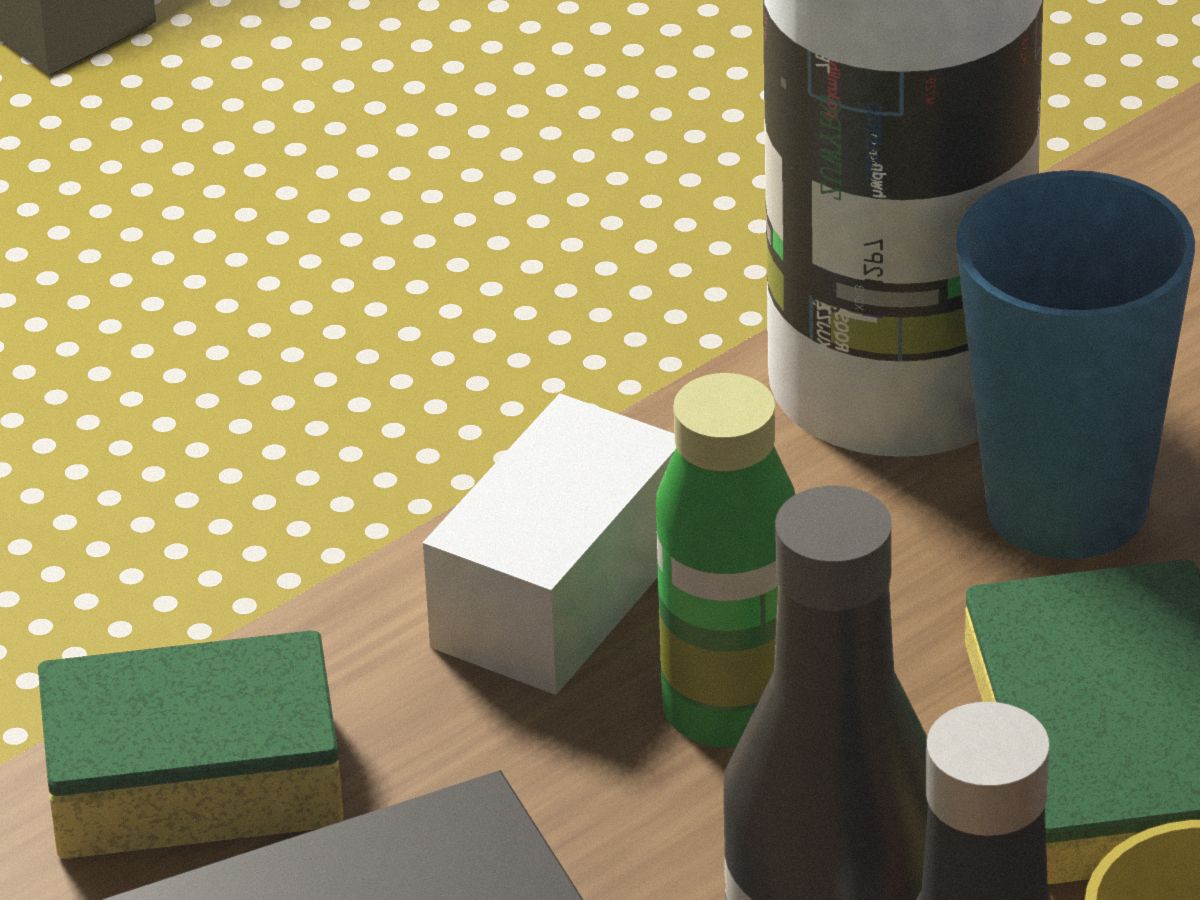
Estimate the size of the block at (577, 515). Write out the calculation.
True size ≈ 9.6 cm
Opposite edges: (456, 656), (654, 427)
Size in the image = √((654 - 456)² + (656 - 427)²) = 303 px
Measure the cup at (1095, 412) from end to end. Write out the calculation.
True size ≈ 12.3 cm
Opposite edges: (1067, 170), (1111, 550)
Size in the image = √((1111 - 1067)² + (550 - 170)²) = 383 px
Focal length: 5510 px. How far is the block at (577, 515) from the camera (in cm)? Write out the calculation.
Depth = focal length · true size / size in the image = 5510 · 9.6 / 303 = 174.6 cm
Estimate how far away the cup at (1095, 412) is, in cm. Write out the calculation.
Depth = focal length · true size / size in the image = 5510 · 12.3 / 383 = 177.0 cm
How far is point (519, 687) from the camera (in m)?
1.720
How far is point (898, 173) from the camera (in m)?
1.726
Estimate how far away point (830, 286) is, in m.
1.764
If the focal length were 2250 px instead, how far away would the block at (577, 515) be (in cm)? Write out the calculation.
Depth = focal length · true size / size in the image = 2250 · 9.6 / 303 = 71.3 cm
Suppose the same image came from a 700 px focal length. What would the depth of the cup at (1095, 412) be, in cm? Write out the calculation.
Depth = focal length · true size / size in the image = 700 · 12.3 / 383 = 22.5 cm
